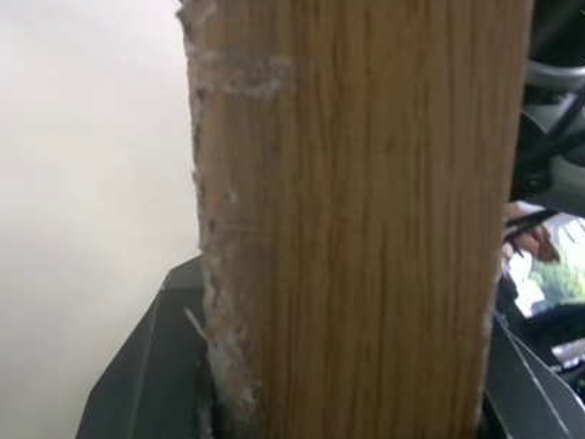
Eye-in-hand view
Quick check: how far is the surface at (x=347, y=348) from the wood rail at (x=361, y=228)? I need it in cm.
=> Best guess: 1.3 cm.
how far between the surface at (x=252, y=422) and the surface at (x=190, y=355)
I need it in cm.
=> About 1.1 cm.
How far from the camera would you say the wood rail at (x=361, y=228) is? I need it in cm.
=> Roughly 6.0 cm from the viewpoint.
